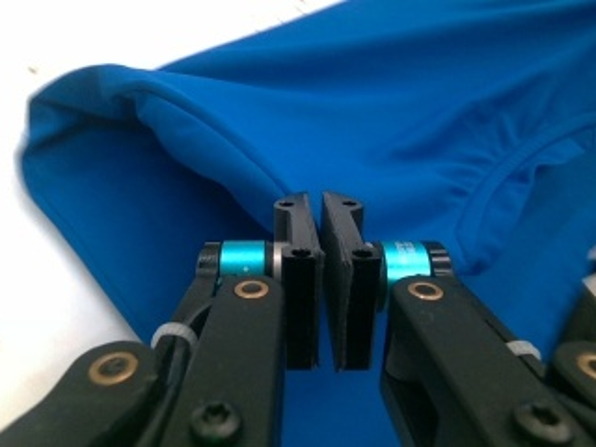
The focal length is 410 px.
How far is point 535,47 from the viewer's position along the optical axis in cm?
27.0

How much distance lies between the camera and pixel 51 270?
0.154m

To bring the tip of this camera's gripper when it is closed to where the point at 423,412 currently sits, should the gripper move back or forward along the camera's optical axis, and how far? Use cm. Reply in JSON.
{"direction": "back", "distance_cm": 4.2}

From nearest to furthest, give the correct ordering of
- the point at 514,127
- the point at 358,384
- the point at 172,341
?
the point at 172,341
the point at 358,384
the point at 514,127

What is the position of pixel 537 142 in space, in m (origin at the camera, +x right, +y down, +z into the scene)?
(0.143, -0.049, 0.248)

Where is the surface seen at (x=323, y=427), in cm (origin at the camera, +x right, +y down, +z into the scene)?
(1.0, 8.1, 16.0)

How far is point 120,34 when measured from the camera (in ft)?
0.743

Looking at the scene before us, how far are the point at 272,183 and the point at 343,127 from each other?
0.070 metres

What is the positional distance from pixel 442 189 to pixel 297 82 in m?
0.095

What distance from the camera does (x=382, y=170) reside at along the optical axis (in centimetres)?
20.5

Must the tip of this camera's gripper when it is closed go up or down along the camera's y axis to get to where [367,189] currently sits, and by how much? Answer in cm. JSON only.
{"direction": "up", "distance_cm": 2.4}

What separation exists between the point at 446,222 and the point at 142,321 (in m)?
0.148

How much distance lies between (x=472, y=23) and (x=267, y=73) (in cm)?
14.5

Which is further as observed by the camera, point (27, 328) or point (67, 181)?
point (67, 181)

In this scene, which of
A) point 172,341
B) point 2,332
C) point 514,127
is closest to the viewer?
point 172,341

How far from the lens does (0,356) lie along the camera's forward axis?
13.6 cm

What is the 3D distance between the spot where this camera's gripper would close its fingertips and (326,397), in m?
0.081

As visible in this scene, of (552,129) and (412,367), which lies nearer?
(412,367)

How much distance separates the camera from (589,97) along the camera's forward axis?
283 mm

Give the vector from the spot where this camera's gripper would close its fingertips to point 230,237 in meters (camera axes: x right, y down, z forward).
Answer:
(-0.034, -0.001, 0.064)

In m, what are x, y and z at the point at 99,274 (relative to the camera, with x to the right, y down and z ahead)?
(-0.079, 0.020, 0.157)

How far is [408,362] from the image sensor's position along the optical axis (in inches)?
2.90

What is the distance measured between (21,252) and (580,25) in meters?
0.360

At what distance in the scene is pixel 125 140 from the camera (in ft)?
0.608

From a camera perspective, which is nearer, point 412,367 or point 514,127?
point 412,367

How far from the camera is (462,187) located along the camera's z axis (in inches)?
8.54

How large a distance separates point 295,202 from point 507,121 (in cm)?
19.7
